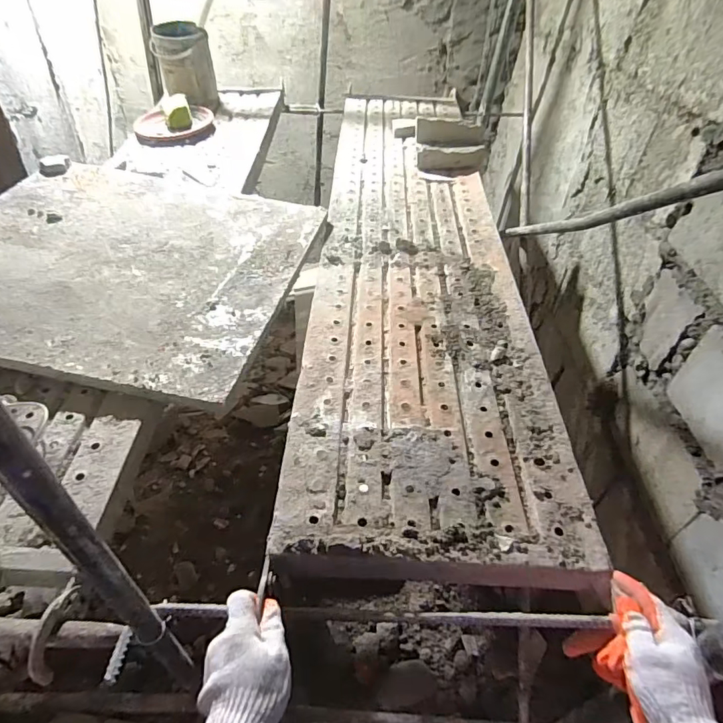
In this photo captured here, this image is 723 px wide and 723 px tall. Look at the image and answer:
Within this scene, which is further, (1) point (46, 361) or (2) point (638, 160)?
(2) point (638, 160)

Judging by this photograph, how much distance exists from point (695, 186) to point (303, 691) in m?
1.343

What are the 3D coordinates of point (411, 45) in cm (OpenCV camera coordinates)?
(21.1, -134.6, 204.1)

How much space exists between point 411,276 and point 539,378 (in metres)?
0.361

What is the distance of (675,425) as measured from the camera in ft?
3.246

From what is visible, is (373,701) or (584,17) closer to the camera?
(373,701)

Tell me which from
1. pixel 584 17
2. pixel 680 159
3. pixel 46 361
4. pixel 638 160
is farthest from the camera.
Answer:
pixel 584 17

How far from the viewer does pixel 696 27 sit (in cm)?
98.2

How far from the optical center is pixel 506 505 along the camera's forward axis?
2.014 ft

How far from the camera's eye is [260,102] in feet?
5.479

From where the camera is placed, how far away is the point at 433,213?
118.9 centimetres

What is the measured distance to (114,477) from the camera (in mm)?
655

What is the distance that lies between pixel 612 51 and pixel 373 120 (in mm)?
711

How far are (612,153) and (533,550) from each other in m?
1.146

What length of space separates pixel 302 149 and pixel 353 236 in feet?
4.818

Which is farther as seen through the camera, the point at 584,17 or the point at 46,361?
the point at 584,17

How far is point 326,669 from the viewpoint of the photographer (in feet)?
4.032

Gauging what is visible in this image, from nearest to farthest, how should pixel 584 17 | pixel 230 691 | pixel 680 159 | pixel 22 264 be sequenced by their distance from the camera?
pixel 230 691 → pixel 22 264 → pixel 680 159 → pixel 584 17

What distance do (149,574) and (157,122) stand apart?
136.3cm

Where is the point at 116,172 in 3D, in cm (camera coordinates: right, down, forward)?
(-61.7, -47.8, 120.9)

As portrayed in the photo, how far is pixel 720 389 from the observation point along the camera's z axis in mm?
878

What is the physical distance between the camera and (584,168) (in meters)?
1.412

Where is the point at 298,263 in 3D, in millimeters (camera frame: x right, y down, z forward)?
(-129, -201, 986)
